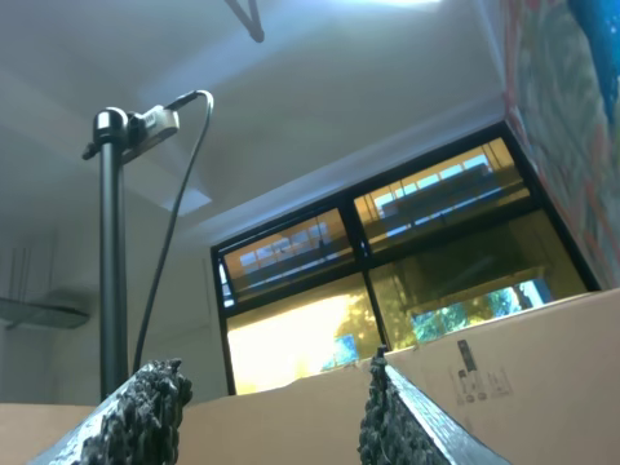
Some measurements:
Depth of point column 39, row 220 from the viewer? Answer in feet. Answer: Around 11.2 ft.
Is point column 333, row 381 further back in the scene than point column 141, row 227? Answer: Nope.
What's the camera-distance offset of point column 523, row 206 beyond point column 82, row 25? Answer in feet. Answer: Around 2.9 ft.
